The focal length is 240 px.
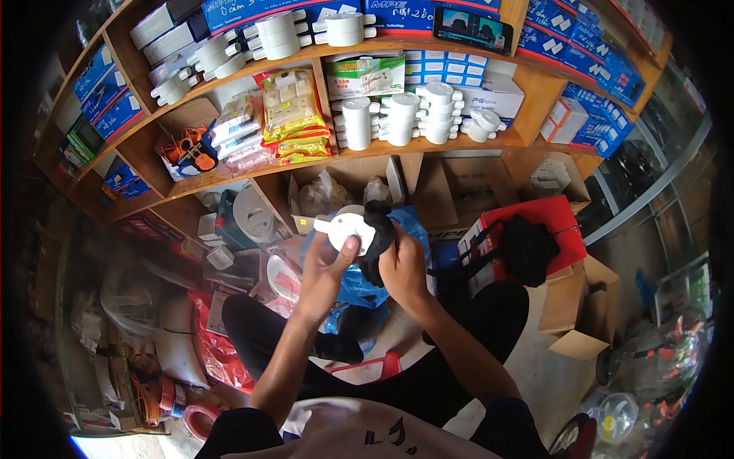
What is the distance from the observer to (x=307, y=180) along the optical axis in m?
0.929

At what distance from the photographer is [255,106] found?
47.2cm

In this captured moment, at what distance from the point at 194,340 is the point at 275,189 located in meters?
0.915

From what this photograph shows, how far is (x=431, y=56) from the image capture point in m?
0.420

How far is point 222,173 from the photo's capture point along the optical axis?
55.6cm

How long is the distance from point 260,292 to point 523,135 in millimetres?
1230

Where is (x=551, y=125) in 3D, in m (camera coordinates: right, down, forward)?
(0.646, -0.369, 0.579)

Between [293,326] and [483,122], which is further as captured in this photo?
[483,122]

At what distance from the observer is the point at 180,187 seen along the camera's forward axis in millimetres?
590

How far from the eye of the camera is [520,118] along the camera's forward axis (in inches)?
23.86

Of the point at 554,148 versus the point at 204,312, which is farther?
the point at 204,312

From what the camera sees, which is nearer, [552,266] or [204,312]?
[552,266]

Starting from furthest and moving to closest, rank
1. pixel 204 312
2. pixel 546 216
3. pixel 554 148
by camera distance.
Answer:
pixel 204 312 → pixel 554 148 → pixel 546 216

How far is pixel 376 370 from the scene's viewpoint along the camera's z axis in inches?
37.39

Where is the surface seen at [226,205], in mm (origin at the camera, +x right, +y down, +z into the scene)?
(-626, -109, 898)

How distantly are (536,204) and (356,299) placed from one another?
2.014ft

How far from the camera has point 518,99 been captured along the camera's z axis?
525mm

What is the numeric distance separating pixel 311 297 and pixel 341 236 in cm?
9.3

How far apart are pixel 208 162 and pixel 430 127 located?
649 mm

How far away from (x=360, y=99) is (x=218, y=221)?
77.5cm

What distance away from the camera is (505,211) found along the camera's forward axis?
595mm

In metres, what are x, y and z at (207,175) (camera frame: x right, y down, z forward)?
(-0.504, -0.171, 0.595)

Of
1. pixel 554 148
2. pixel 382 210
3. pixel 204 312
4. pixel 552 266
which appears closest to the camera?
pixel 382 210
